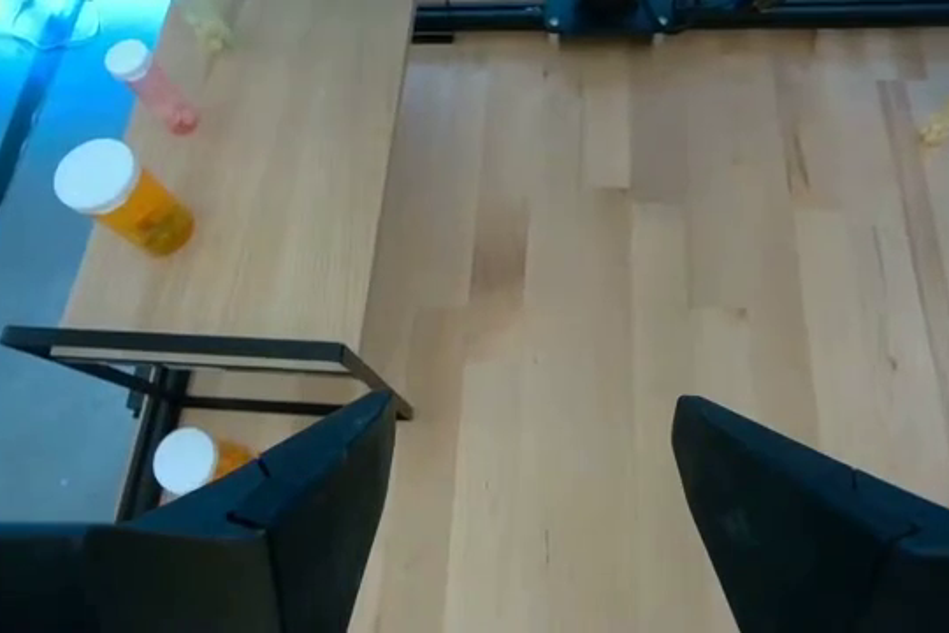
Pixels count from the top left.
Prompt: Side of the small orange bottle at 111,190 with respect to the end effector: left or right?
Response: left

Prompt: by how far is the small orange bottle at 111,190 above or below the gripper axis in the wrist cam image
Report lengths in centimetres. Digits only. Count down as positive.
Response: -1.7

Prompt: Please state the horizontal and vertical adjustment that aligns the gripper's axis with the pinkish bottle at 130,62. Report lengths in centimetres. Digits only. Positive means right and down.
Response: -23.3, -8.8

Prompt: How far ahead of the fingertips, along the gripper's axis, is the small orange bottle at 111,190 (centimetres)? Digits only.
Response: 22.8

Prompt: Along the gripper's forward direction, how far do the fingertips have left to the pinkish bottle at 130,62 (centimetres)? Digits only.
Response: 29.0

